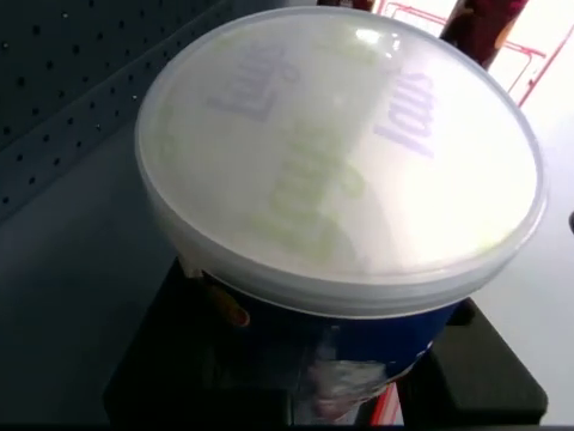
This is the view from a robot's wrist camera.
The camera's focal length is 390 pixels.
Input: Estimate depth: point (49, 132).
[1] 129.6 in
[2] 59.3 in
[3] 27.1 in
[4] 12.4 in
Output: [4] 12.4 in
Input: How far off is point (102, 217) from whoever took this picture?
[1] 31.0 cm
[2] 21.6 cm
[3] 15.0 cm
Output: [1] 31.0 cm
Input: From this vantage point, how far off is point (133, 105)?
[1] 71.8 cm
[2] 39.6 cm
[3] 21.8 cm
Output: [2] 39.6 cm
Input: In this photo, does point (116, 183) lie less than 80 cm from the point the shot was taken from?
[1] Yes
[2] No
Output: [1] Yes
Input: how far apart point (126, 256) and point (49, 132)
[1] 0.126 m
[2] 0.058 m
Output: [1] 0.126 m
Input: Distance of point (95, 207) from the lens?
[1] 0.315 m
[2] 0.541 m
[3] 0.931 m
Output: [1] 0.315 m
